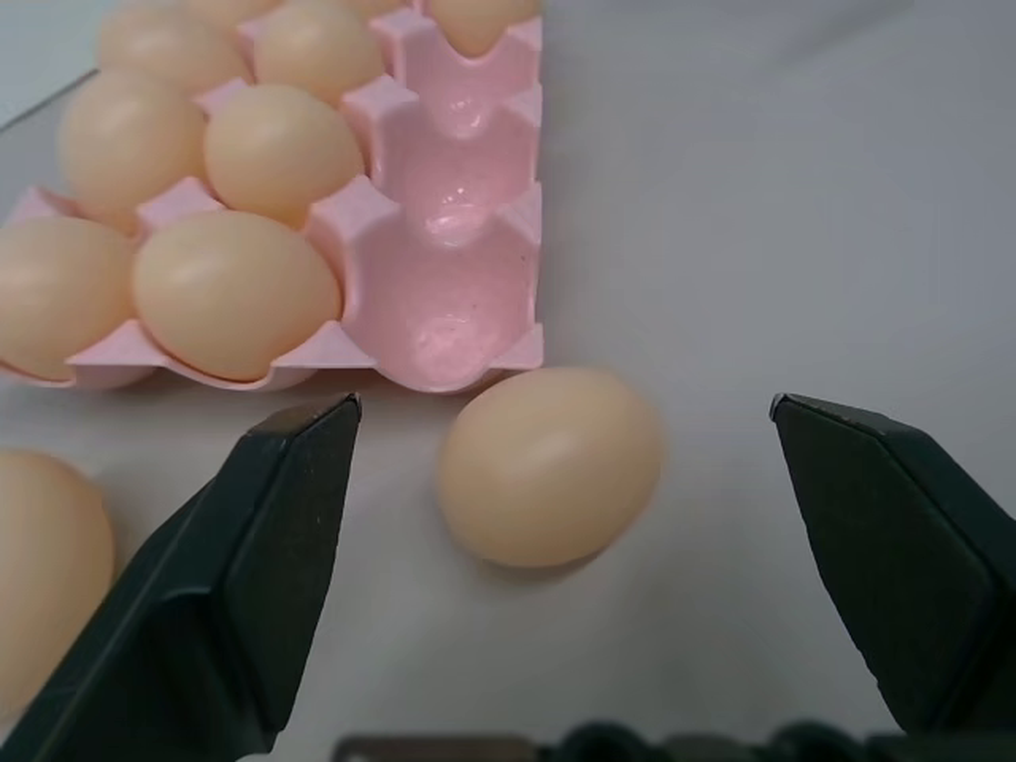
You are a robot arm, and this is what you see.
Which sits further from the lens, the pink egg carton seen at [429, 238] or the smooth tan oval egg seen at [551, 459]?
the pink egg carton

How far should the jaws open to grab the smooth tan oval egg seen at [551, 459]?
1.7 inches

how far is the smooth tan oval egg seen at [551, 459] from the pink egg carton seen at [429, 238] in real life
3.1 inches

